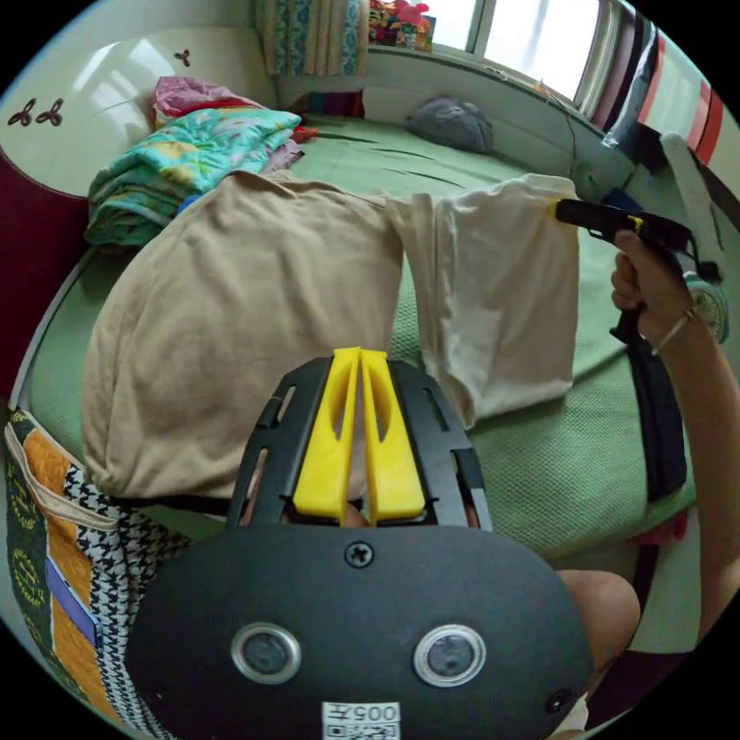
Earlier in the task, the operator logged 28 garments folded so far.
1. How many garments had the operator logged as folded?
28 garments
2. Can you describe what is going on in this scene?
Someone is handling a tan and cream piece of clothing spread over a green-covered bed, using a black and yellow hand-held gripper. Folded bedding is piled near the headboard, and a window lets in light at the back. A patterned bag stands beside the bed.
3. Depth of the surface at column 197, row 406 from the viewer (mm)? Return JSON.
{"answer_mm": 161}
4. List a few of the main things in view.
Bed, clothing, folded bedding, grippers, patterned bag, curtain, window
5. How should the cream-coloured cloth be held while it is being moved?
Pinch an edge and lift gently
